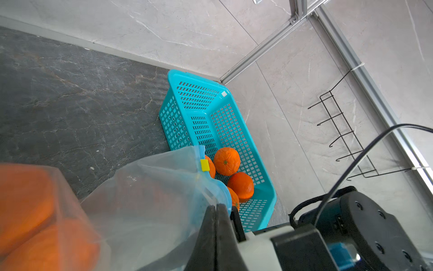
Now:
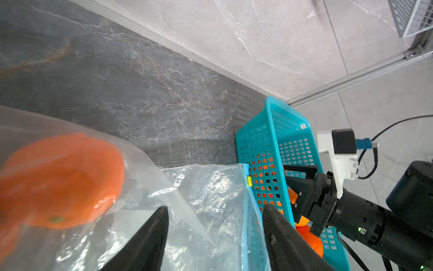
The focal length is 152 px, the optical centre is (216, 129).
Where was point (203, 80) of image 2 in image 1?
[109, 67]
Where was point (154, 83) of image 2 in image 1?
[39, 76]
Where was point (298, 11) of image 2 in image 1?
out of view
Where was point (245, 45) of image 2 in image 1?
[148, 28]
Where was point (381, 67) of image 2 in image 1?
[278, 34]
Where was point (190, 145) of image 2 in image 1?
[102, 130]
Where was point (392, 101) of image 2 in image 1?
[291, 60]
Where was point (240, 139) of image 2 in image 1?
[162, 115]
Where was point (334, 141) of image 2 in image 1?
moved
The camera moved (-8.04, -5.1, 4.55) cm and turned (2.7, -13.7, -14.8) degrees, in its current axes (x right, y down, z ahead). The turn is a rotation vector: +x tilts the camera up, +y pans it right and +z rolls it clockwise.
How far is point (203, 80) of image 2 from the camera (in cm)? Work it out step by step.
Match in image 1: (109, 67)
Lens distortion: small, but non-square pixels can throw off triangulation
Estimated depth ≈ 32.2 cm
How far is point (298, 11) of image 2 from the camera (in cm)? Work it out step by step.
Match in image 1: out of view, so can't triangulate
Estimated depth ≈ 29.6 cm
